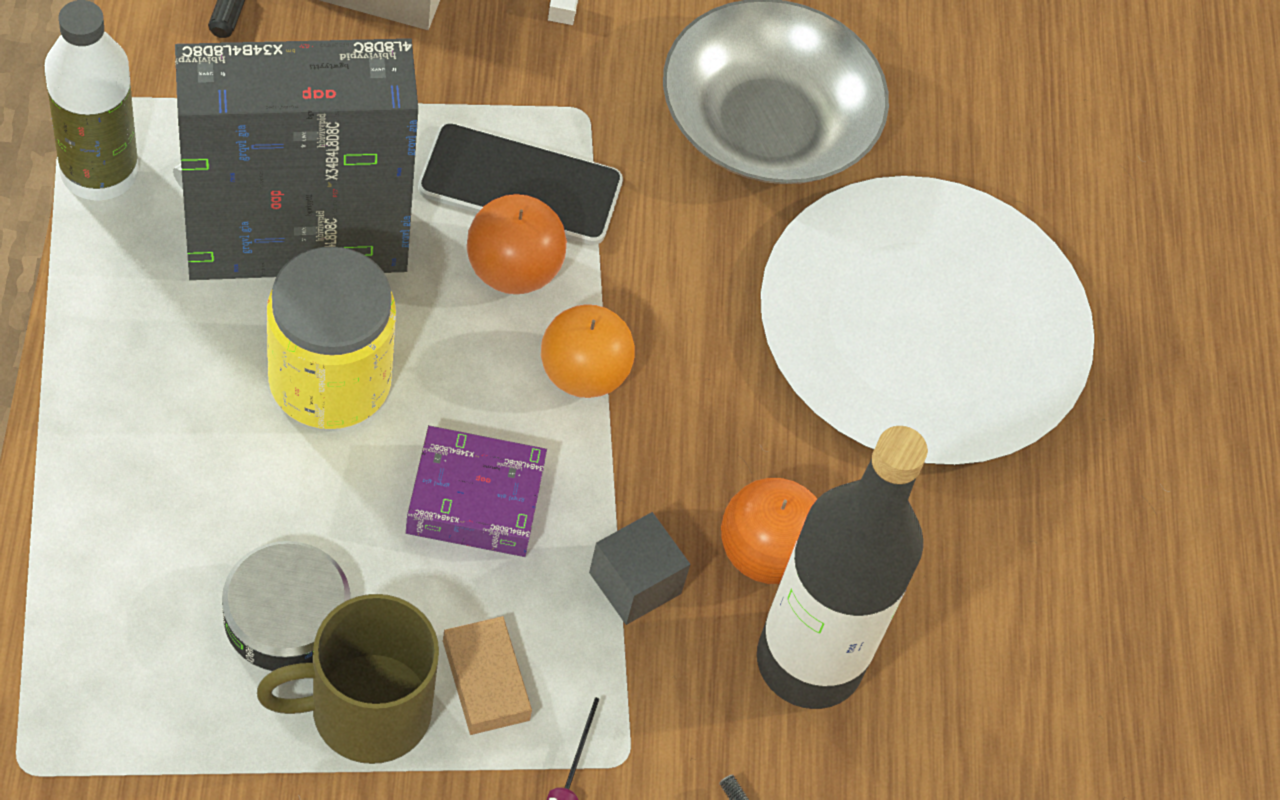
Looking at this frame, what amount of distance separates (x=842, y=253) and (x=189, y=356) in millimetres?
494

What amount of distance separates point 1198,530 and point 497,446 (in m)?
0.514

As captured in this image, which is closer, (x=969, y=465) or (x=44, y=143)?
(x=969, y=465)

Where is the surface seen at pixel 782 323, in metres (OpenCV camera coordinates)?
(0.105, -0.057, 1.816)

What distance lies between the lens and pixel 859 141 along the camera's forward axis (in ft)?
6.217

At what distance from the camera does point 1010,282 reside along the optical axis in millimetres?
1868

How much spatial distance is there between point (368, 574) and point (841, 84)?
0.562m

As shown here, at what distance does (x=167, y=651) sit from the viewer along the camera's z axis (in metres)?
1.641

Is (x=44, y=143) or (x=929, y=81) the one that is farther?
(x=44, y=143)

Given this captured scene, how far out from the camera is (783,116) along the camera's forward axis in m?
1.924

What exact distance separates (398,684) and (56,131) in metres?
0.475

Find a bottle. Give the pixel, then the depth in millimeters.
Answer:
(845,578), 1514 millimeters

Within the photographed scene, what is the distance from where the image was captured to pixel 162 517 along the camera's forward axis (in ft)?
5.544

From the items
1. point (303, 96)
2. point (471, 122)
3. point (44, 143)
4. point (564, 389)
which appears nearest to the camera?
point (303, 96)

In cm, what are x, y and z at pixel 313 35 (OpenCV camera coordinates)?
(-25.5, -28.4, 191.4)

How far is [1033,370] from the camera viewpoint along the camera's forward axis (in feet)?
5.994

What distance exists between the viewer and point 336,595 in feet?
5.373

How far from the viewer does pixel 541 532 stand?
1719 mm
